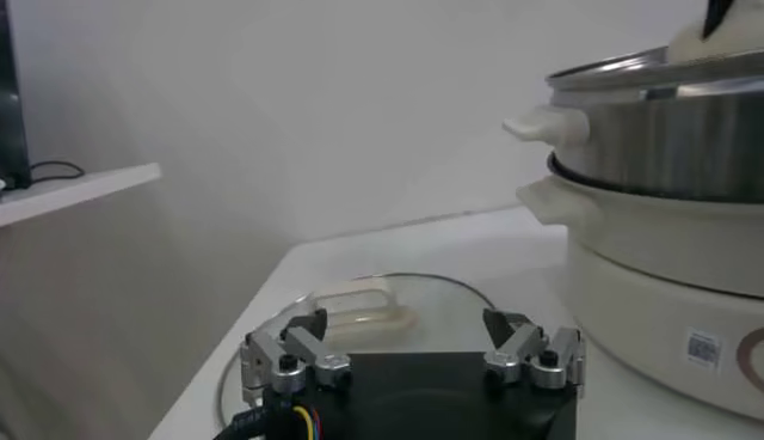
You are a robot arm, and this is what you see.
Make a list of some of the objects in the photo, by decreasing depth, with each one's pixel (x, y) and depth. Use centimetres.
- white shelf: [44, 197]; 36.6 cm
- white electric cooker: [655, 182]; 23.1 cm
- stainless steel steamer pot: [642, 123]; 22.6 cm

